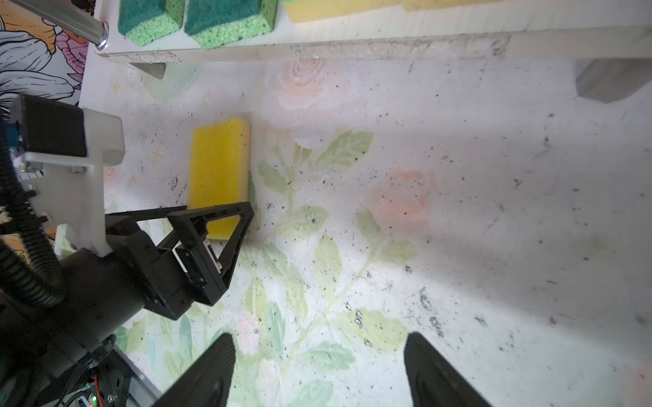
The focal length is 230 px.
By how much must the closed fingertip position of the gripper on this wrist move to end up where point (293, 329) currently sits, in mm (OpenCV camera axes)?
(-23, 47, 114)

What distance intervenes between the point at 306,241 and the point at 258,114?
0.452 ft

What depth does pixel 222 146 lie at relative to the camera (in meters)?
0.232

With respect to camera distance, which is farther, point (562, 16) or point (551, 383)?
point (551, 383)

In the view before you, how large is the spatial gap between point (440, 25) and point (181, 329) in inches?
13.92

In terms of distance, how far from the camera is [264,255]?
0.746 feet

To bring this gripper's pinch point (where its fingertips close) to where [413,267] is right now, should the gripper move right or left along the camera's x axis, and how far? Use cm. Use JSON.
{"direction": "right", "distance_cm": 6.9}

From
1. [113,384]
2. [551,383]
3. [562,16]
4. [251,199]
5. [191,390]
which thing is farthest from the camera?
[113,384]

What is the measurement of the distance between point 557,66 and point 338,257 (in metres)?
0.182

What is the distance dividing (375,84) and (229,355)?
197mm

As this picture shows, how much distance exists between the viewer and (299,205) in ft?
0.697

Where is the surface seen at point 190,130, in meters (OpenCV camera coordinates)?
(-0.165, -0.102, 0.291)

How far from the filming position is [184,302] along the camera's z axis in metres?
0.166

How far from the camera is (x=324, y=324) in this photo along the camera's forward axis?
19.5cm

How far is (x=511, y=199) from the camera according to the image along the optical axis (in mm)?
143

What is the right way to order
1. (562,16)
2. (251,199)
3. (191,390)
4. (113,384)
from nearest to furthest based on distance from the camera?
(191,390)
(562,16)
(251,199)
(113,384)

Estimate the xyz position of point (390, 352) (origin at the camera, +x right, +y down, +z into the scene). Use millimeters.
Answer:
(53, 95, 170)

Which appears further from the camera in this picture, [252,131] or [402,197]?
[252,131]

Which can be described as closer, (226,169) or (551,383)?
(551,383)

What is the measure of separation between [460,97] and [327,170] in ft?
0.357

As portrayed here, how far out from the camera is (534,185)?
5.46 inches

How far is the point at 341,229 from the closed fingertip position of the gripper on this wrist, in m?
0.108

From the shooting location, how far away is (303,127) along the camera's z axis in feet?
0.707

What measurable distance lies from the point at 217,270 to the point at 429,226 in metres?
0.159

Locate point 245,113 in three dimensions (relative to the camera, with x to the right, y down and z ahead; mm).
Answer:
(-82, -105, 251)

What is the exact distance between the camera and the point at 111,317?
5.81 inches

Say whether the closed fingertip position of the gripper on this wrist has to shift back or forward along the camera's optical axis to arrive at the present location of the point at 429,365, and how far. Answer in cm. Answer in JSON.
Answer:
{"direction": "back", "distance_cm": 2.1}
